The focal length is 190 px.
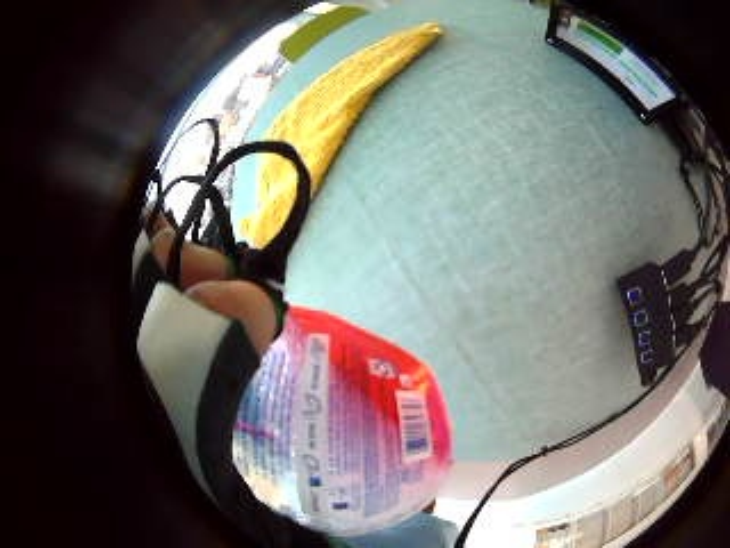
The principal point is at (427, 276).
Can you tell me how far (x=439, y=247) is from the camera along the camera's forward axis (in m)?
0.14

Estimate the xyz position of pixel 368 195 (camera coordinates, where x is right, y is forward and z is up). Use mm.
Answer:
(-51, 146, 70)

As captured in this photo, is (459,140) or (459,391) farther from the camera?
(459,391)

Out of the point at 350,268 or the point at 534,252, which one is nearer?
the point at 534,252

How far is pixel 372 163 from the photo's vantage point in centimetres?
13.7

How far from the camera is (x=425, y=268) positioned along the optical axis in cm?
14.6

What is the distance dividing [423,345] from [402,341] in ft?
0.07

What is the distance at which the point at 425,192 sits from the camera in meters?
0.13

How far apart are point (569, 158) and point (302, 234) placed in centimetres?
27.6

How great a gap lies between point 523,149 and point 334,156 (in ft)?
0.56

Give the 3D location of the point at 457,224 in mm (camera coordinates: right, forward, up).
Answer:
(21, 129, 36)

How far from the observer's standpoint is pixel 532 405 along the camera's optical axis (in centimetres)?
14.5

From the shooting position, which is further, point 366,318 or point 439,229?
point 366,318

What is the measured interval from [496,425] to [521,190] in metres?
0.24

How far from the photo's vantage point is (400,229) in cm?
14.4

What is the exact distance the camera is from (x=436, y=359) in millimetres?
168

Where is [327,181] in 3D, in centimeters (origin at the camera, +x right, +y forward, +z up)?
(-10.4, 15.8, 9.8)

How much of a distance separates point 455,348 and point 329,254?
0.518 feet

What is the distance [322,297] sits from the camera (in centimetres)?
20.4

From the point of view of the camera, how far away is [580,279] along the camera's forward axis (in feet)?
0.35

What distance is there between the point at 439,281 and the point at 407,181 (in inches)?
3.25
